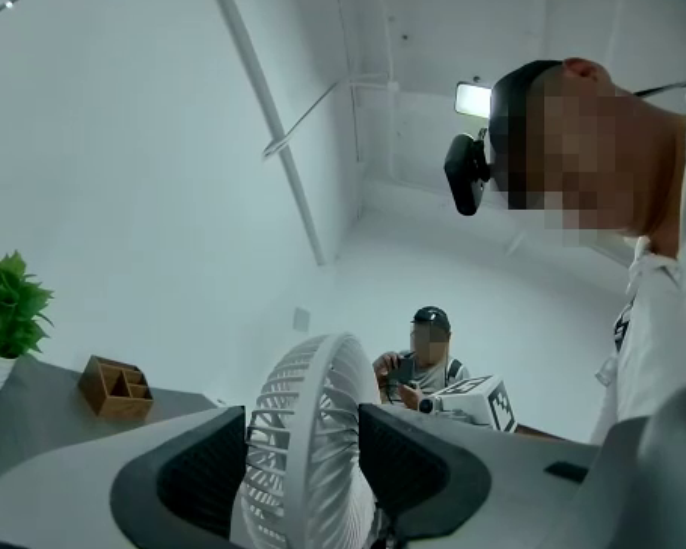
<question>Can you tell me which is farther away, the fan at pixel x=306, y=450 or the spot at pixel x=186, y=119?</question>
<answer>spot at pixel x=186, y=119</answer>
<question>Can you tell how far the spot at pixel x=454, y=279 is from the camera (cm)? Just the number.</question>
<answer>214.4</answer>
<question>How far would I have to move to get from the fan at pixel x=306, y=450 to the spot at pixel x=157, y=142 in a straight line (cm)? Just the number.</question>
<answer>91.1</answer>
